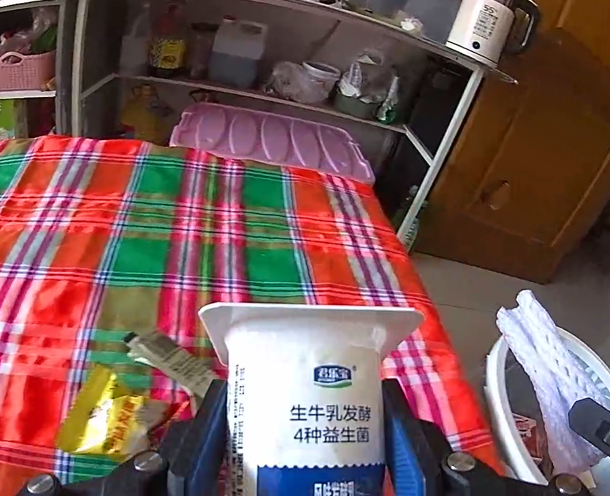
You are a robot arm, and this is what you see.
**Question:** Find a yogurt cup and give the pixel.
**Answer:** 308,422

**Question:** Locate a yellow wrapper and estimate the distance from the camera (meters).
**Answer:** 106,418, 0.151 m

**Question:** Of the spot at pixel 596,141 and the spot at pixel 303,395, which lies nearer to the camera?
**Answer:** The spot at pixel 303,395

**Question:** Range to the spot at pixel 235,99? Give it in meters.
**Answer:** 1.183 m

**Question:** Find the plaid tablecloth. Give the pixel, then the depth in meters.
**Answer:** 2,250, 0.235 m

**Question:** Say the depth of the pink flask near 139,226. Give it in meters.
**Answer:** No pink flask in view

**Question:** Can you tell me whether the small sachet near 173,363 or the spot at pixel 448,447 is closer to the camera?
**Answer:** The spot at pixel 448,447

